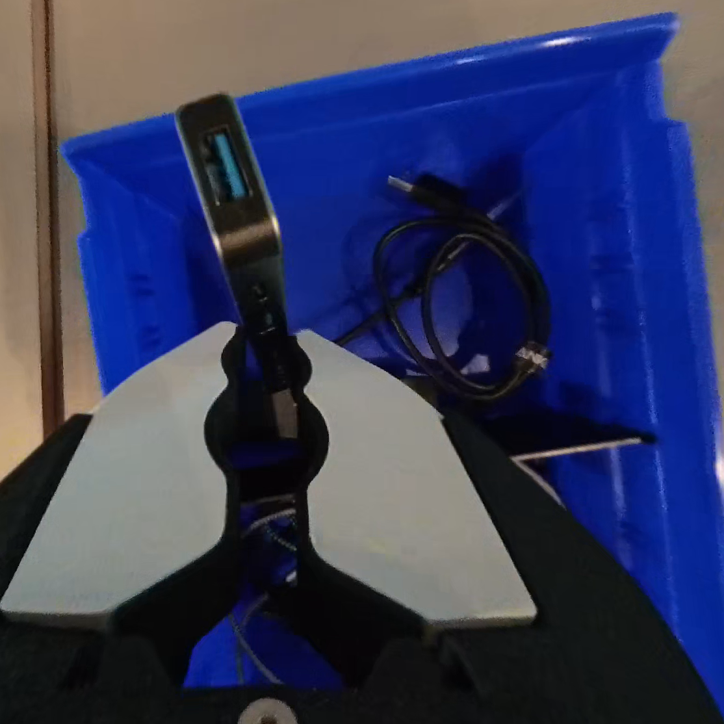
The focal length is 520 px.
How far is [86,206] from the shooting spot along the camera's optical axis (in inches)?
7.34

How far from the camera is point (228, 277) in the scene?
0.312 feet

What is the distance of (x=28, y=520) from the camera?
66 millimetres

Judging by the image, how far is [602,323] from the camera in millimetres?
244

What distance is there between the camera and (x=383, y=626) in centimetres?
6.6

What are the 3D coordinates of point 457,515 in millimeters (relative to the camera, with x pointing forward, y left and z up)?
(78, -12, -22)

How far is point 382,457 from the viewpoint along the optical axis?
87 millimetres

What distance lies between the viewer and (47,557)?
61mm

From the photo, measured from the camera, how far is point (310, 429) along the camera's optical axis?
0.096 m

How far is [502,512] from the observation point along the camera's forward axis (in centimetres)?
8.1
